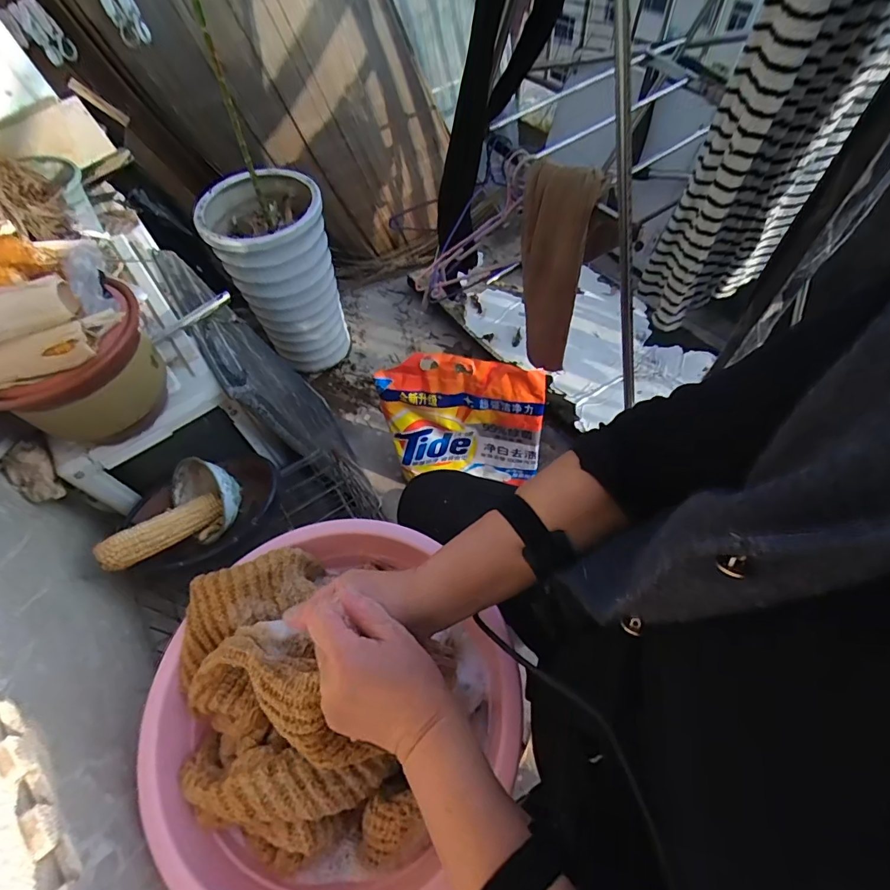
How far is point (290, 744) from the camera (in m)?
0.366
